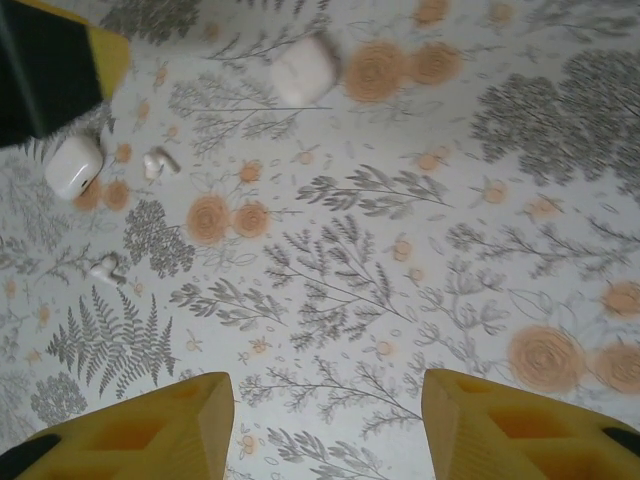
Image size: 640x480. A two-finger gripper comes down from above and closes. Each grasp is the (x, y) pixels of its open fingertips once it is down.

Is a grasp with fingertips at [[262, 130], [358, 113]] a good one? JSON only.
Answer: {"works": false, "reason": "misses"}

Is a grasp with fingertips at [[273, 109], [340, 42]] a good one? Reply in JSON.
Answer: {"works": true}

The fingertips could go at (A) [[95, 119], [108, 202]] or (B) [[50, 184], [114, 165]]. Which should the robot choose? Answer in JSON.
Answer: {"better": "B", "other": "slips"}

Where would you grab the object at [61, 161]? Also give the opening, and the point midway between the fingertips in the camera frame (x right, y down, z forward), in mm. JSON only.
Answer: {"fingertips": [[61, 204], [100, 131]], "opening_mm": 83, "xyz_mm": [-233, -69, 372]}

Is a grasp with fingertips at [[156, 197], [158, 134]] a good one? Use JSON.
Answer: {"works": true}

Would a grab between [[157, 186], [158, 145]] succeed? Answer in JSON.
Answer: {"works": true}

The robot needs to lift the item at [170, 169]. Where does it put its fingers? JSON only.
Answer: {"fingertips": [[157, 197], [161, 134]]}

